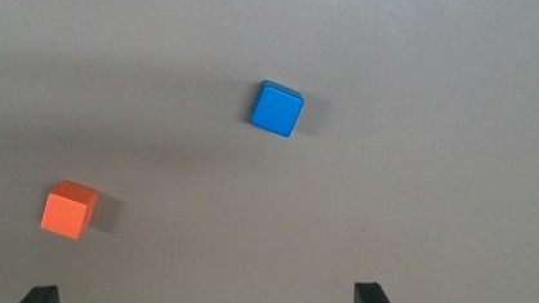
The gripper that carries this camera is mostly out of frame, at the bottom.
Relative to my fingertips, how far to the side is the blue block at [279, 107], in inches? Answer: Best guess: 2.4 inches to the right.
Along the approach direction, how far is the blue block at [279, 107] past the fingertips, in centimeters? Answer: Approximately 42.5 centimeters.
